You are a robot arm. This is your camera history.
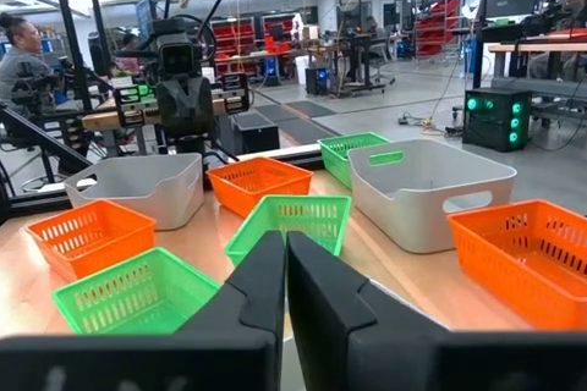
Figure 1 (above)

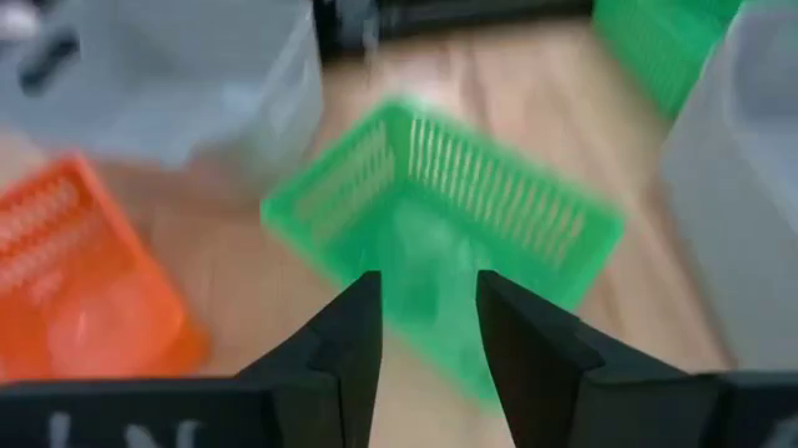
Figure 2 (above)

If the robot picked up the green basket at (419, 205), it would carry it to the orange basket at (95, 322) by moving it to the left in the frame.
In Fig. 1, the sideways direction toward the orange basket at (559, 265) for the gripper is right.
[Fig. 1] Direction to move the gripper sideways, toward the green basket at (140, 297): left.
